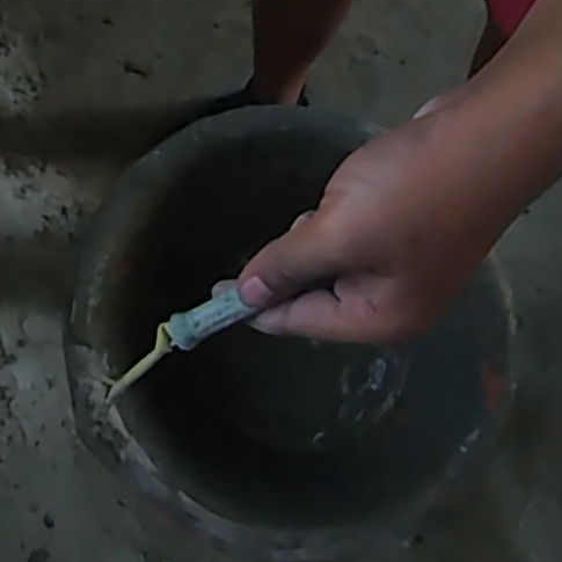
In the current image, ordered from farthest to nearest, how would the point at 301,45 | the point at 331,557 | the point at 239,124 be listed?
the point at 301,45 → the point at 239,124 → the point at 331,557

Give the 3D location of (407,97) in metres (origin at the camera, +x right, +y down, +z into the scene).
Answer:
(0.196, -0.285, 1.236)

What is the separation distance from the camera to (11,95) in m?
1.18

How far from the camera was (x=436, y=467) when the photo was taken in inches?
19.50

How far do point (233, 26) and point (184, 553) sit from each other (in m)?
0.79

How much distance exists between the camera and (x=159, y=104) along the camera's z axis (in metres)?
1.20

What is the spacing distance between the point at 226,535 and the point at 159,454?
0.221 feet

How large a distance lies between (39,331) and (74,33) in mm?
477

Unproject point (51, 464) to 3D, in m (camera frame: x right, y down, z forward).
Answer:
(-0.300, 0.239, 1.039)

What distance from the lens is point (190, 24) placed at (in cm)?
123.0

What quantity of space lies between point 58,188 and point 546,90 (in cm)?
99.2

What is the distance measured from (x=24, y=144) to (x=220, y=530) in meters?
0.83

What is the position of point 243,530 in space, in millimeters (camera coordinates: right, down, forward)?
(-23, 156, 504)

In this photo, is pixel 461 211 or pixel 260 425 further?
pixel 260 425

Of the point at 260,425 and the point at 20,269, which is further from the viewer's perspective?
the point at 20,269

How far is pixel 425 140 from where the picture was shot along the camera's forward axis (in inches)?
11.02

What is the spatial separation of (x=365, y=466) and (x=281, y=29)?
0.54 metres

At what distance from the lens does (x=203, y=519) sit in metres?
0.50

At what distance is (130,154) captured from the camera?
1.17 metres

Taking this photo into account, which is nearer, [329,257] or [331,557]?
[329,257]

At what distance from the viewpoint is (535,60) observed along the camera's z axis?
276mm

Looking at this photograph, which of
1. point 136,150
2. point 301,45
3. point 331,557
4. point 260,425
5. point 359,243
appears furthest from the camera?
point 136,150

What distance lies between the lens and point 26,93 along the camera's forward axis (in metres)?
1.19
